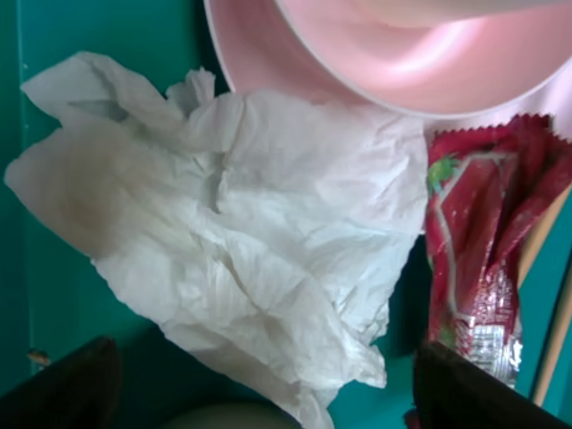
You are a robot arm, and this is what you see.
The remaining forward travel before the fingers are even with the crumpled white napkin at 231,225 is two inches.
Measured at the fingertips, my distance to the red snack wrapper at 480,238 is four inches.
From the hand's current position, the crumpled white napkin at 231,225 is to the left.
